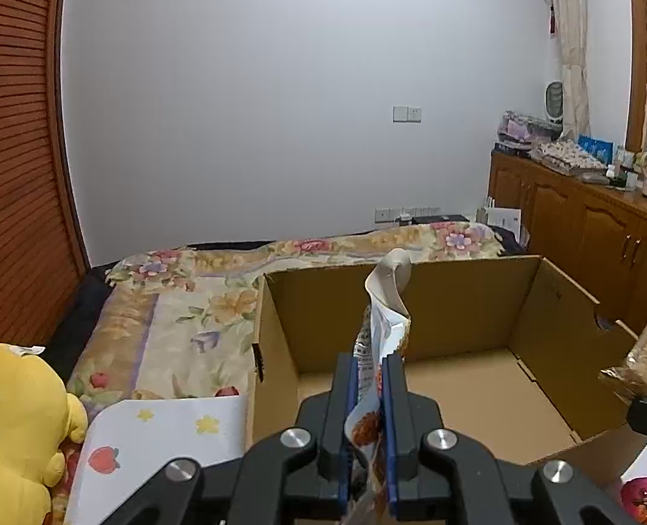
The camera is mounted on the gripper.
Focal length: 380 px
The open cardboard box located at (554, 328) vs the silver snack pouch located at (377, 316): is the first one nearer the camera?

no

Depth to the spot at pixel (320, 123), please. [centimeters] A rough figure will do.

190 cm

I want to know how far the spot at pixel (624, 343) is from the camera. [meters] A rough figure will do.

0.24 m

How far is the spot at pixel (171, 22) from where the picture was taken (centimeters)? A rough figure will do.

152 cm

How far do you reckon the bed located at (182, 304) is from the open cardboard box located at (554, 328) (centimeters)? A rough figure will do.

93 cm

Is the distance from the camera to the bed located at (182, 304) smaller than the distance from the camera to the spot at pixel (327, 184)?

yes

